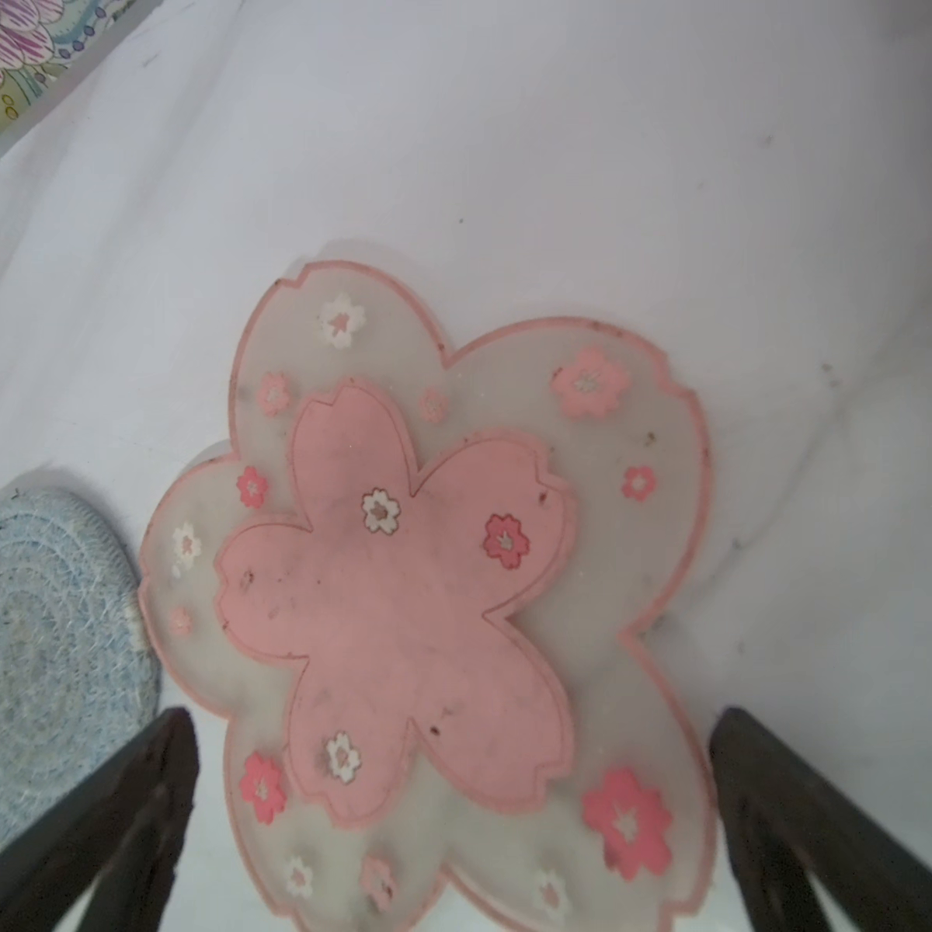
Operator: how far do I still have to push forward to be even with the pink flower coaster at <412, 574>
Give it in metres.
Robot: 0.035 m
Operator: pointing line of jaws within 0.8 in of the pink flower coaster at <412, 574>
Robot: yes
